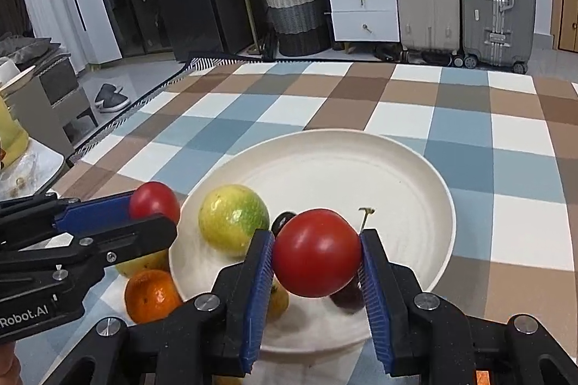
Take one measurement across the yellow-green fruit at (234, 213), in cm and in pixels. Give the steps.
Physical size ≈ 4.5 cm
Edges: (209, 243), (254, 192)
Size in the image = √((254 - 209)² + (243 - 192)²) = 68 px
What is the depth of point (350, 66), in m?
0.475
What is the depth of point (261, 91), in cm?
45.5
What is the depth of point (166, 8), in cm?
198.6
